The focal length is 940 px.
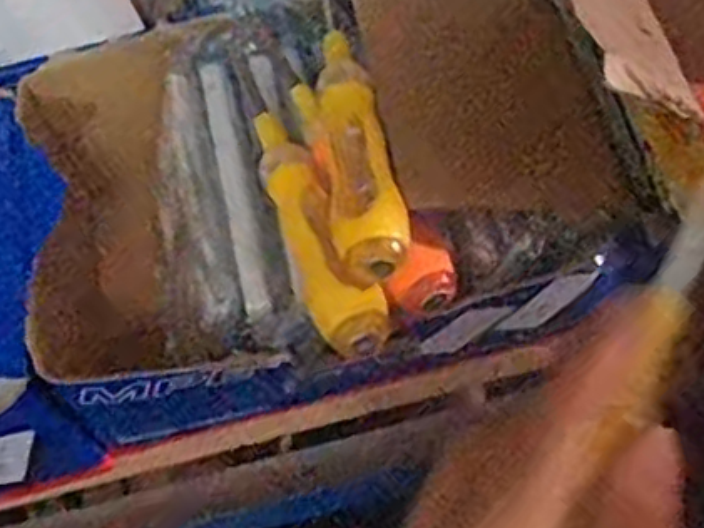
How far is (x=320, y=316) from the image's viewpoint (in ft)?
0.991

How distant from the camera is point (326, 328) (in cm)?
30.1

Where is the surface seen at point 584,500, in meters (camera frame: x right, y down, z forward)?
(0.053, 0.054, 0.217)

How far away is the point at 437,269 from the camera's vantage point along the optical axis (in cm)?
31.0

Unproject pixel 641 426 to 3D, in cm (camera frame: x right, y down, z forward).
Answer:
(6.6, 3.7, 21.5)

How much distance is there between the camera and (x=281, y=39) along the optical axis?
393 millimetres

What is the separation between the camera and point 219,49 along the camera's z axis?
39.8 centimetres

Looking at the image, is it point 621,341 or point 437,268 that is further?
point 437,268

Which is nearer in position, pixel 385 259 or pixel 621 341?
pixel 621 341

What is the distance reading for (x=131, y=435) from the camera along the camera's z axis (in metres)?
0.385

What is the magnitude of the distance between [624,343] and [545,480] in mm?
37

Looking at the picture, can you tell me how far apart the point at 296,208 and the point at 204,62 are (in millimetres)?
108

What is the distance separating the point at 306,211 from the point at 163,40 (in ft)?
0.413

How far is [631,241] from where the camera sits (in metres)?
0.321

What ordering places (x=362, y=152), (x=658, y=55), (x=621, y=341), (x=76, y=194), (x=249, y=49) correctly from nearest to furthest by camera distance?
(x=621, y=341), (x=658, y=55), (x=362, y=152), (x=249, y=49), (x=76, y=194)

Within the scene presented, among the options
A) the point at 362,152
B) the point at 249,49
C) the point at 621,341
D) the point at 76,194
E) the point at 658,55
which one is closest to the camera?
the point at 621,341

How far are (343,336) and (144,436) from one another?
13.1cm

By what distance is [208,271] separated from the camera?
35.0cm

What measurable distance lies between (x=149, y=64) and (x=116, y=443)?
160mm

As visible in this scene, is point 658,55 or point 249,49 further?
point 249,49

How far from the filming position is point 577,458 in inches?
8.58

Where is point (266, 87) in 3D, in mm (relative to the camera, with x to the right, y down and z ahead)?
(-35, -73, 387)

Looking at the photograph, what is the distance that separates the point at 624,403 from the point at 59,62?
281 millimetres
